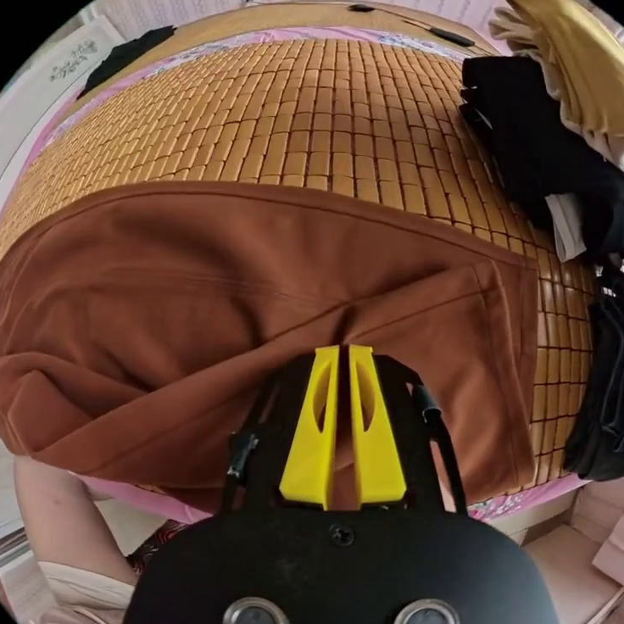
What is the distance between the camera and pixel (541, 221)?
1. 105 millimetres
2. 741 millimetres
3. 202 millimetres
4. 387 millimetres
3
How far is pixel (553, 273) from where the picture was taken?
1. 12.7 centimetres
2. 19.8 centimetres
2
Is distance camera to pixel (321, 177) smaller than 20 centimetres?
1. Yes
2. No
2
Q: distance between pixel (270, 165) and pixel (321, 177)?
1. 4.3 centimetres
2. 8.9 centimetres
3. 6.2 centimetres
3
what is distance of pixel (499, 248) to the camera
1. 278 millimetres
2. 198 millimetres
2
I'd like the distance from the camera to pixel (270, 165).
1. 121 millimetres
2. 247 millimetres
2
